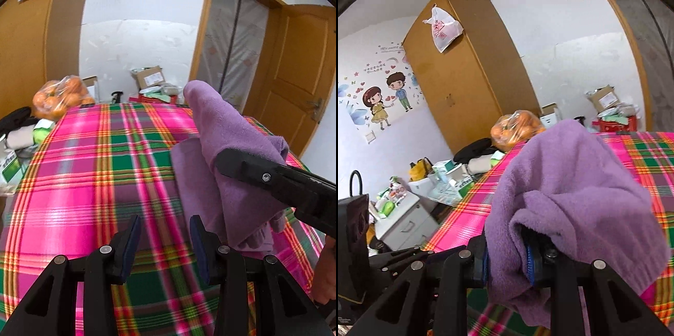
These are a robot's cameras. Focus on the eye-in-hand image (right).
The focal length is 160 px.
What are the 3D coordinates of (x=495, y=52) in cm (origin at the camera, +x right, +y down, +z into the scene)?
(-8.2, -85.3, 93.8)

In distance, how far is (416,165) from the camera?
1.113 m

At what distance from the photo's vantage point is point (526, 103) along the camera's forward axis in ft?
4.031

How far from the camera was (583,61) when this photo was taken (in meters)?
0.930

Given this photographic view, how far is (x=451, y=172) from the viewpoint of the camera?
0.659 m

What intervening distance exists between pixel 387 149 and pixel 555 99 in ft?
5.075

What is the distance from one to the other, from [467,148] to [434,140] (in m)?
0.827

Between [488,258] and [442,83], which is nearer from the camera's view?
[488,258]

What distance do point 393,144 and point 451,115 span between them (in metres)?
0.596

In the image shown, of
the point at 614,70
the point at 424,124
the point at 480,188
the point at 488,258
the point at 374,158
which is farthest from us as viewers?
the point at 424,124

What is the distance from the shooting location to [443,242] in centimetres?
29.1

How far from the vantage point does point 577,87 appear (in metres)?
1.098

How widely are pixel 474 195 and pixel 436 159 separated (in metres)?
1.262

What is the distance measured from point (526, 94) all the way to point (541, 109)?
0.242m

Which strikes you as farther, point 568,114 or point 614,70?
point 568,114

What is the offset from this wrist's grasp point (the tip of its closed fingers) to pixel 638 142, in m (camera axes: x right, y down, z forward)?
(0.361, -0.129, 0.196)

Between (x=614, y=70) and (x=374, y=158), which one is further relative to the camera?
(x=374, y=158)

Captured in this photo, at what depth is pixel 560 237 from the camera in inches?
2.80

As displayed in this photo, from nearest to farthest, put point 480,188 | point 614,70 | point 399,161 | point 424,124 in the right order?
1. point 480,188
2. point 614,70
3. point 399,161
4. point 424,124

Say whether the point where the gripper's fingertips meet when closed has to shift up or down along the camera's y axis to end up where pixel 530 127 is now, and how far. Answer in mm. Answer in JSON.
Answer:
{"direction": "up", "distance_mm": 254}

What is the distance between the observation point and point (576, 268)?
61 millimetres

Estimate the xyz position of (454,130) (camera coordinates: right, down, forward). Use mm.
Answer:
(-465, -346, 1364)

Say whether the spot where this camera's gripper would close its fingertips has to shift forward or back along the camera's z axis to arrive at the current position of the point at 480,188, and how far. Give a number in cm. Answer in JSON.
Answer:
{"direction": "forward", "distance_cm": 30.1}

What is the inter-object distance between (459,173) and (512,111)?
2.131 feet

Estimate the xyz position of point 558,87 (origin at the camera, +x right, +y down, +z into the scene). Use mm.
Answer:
(443, -704, 1191)

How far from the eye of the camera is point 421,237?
0.903 m

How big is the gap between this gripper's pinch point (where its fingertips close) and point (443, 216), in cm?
125.6
